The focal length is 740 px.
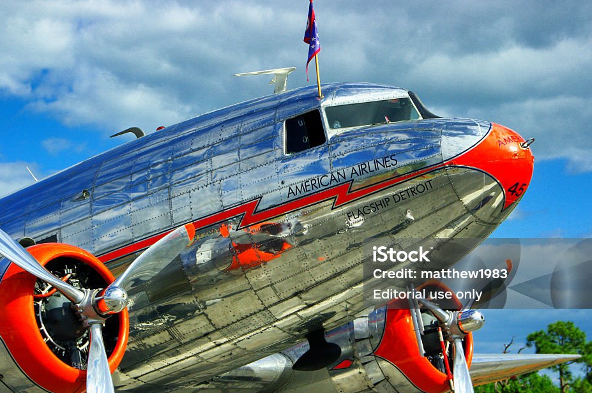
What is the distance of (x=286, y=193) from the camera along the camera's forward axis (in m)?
8.64

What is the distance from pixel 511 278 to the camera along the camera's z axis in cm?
1073

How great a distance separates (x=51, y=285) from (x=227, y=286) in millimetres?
2000

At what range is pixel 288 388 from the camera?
41.3ft

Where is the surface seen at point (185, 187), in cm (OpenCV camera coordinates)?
(-137, -12, 919)

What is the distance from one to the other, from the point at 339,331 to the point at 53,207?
4.94 meters

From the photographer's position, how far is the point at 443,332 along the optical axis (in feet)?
37.5

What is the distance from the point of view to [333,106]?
9185 millimetres

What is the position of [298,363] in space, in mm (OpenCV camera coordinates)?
(36, 2343, 10353)

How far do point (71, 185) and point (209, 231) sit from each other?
2.56m

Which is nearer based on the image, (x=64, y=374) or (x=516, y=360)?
(x=64, y=374)

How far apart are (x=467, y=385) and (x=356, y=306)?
3.02 metres

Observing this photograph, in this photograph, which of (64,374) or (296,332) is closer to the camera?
(64,374)

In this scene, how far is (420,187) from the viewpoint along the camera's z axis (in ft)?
27.2

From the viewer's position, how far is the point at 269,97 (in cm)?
998

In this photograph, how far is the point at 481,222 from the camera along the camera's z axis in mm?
8426

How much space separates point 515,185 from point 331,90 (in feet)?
8.57

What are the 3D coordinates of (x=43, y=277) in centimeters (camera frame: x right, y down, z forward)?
(-273, 88, 800)

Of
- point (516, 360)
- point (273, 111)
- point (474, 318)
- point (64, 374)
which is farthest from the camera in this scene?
point (516, 360)

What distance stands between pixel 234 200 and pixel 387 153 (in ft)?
6.28

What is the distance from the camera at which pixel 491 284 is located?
11.2 m

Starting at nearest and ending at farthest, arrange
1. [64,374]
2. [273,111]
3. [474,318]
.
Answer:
[64,374]
[273,111]
[474,318]

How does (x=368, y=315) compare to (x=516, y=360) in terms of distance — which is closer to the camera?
(x=368, y=315)
